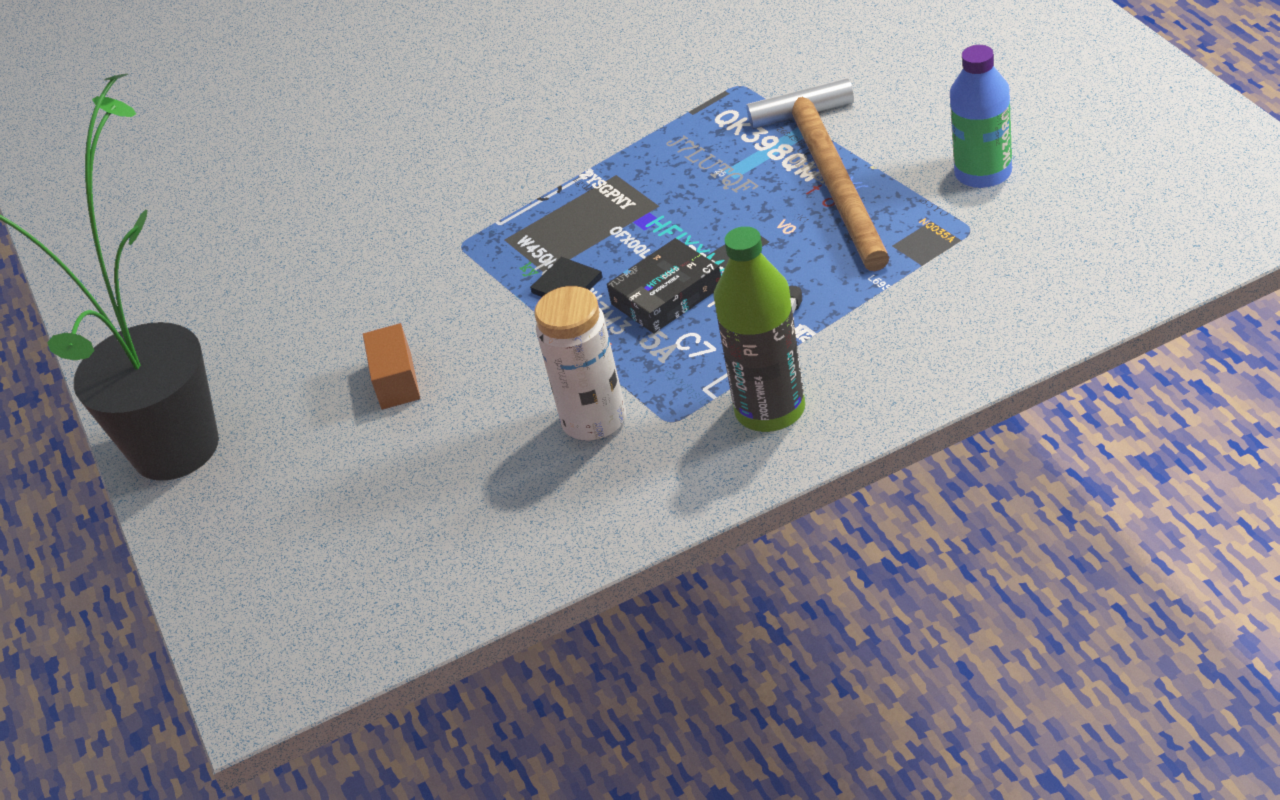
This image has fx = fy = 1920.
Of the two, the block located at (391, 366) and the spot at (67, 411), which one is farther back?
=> spot at (67, 411)
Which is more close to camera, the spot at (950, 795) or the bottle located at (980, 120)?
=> bottle located at (980, 120)
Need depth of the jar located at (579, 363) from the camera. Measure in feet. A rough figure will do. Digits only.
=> 5
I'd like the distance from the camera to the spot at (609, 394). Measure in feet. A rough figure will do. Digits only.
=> 6
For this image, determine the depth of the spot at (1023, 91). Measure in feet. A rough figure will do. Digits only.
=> 7
